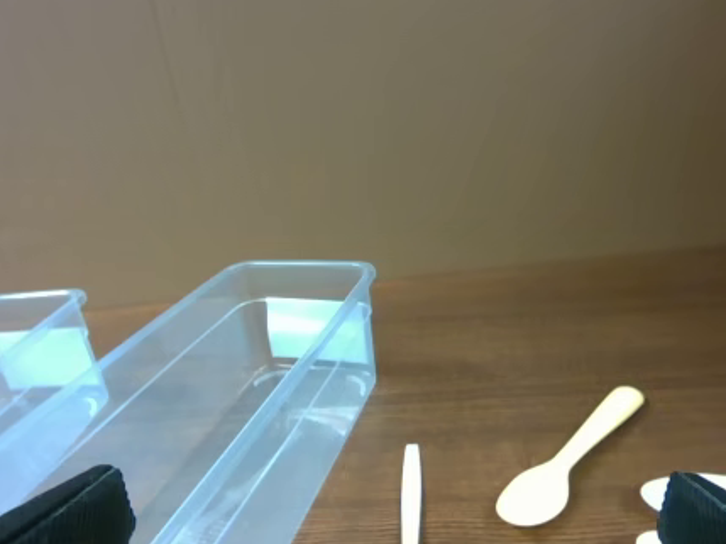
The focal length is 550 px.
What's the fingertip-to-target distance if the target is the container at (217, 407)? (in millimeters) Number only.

361

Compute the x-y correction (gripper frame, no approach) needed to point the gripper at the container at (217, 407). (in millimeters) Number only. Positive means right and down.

[-139, 185]

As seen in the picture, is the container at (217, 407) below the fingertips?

no

